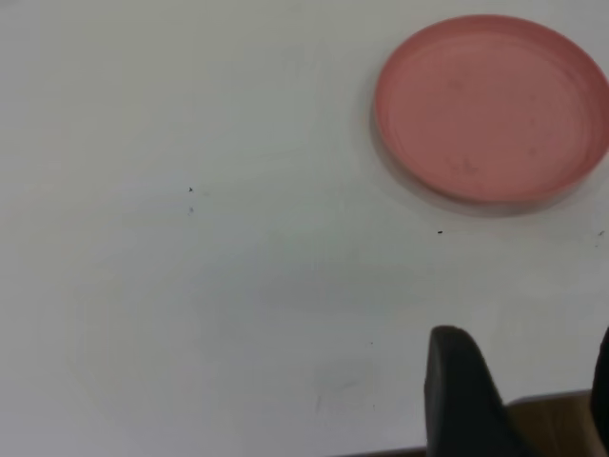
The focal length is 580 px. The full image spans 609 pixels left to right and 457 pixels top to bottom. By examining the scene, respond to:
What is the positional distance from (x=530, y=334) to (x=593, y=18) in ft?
1.057

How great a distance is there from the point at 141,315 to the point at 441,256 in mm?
237

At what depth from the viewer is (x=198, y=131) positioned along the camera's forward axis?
0.524 metres

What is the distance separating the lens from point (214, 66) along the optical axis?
0.557 meters

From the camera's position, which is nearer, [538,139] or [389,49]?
[538,139]

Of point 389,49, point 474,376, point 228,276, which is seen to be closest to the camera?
point 474,376

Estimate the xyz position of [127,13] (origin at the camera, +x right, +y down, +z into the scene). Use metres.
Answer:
(-0.185, -0.224, 0.594)

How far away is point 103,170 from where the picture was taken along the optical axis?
0.512m

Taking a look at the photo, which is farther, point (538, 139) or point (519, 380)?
point (538, 139)

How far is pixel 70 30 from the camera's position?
58.8cm

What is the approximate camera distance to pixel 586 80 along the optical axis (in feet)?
1.705

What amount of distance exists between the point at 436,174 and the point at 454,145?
0.035 m

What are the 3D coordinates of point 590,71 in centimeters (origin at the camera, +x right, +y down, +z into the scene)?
(24.7, -14.5, 52.1)

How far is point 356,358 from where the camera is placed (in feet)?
1.397

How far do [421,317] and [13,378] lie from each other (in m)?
0.305

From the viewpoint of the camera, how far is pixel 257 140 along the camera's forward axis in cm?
51.6

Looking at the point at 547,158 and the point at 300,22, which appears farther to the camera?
the point at 300,22

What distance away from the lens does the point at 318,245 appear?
468 mm

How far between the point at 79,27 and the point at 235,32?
0.159m

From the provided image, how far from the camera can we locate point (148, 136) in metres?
0.526

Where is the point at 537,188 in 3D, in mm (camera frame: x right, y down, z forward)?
(183, -38, 474)

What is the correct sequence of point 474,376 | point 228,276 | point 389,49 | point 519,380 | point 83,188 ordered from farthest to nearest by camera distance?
point 389,49
point 83,188
point 228,276
point 519,380
point 474,376

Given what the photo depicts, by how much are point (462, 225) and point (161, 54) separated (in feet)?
1.081
